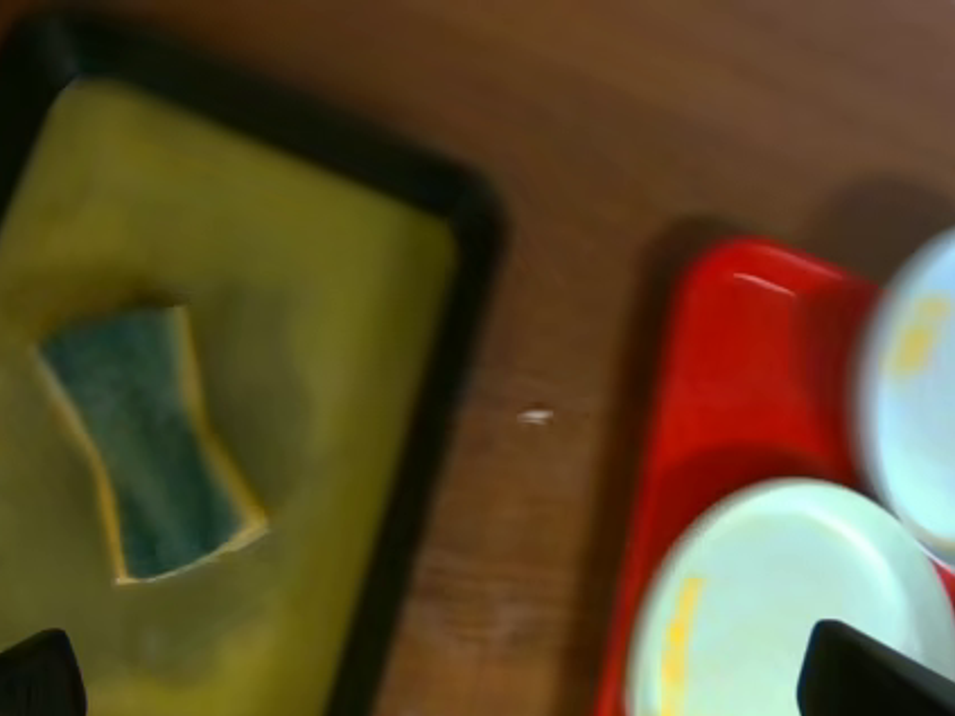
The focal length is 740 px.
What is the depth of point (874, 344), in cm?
36.6
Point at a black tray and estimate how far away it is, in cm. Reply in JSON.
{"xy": [66, 46], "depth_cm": 26.5}
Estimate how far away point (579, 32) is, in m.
0.36
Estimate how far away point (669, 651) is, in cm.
33.4
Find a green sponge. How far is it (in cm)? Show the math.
Position in the image: (181, 511)
Endpoints: (112, 317), (195, 563)
Span in pixels = √((195 − 112)² + (563 − 317)²) = 260 px
Real span ≈ 8.9 cm
Distance from the camera = focal length × real span ÷ span in pixels = 740 × 8.9 ÷ 260 = 25.3 cm
